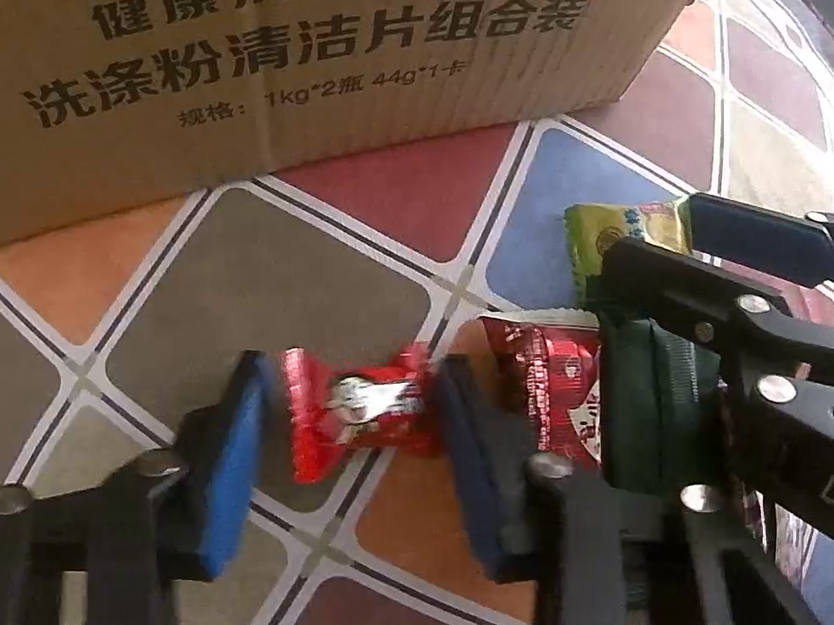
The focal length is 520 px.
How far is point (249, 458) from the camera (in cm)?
9.5
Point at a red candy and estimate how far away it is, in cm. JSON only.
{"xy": [370, 406], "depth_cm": 10.5}
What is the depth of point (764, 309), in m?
0.081
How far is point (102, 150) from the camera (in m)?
0.114
